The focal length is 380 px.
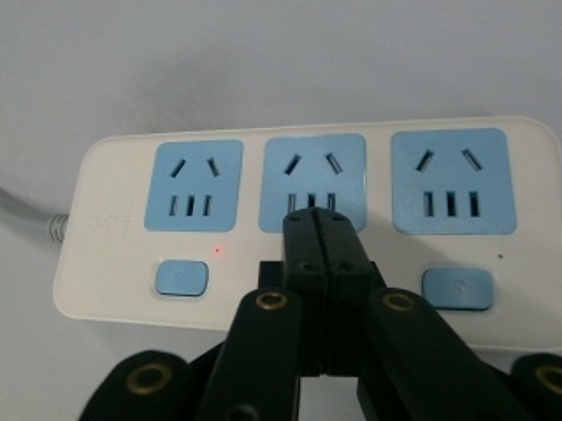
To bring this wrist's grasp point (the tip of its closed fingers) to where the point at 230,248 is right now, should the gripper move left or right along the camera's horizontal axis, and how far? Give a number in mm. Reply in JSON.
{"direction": "left", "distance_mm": 23}

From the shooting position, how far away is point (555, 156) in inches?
4.42

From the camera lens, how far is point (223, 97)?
0.177 m

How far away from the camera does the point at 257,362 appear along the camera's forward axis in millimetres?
55

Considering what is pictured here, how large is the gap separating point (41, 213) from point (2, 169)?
0.040 metres

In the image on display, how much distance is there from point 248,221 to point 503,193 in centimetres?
7.7

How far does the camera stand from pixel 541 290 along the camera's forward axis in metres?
0.102

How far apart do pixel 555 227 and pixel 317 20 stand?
5.26 inches

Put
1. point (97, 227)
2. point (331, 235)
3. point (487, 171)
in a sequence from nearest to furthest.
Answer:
point (331, 235), point (487, 171), point (97, 227)

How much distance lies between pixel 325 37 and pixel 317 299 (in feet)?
0.463

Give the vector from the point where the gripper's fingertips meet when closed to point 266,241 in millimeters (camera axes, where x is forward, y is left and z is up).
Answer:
(9, 11, -3)

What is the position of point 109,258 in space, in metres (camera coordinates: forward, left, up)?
(0.132, 0.060, -0.017)

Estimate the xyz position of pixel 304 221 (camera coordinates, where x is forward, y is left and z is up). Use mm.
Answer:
(93, -6, -3)

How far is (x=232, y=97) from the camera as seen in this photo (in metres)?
0.176

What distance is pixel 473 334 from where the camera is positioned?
103 mm

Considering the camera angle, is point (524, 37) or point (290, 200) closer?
point (290, 200)

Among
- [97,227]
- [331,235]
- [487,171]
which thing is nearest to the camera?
[331,235]

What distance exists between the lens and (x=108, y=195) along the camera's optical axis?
140mm

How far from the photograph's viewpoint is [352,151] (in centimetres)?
12.5

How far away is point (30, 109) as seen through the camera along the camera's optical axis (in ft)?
0.663

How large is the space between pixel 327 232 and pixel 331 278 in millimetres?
16

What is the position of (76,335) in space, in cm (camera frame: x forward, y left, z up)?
(15.6, 8.5, -5.2)

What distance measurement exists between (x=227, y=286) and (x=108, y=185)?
0.062 metres

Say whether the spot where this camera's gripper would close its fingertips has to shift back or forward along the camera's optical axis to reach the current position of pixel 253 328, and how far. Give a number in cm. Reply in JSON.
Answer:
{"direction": "back", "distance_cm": 5.0}

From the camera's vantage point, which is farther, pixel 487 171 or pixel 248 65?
pixel 248 65

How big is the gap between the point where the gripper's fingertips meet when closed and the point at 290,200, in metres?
0.016

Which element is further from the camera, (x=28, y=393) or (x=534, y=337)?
(x=28, y=393)
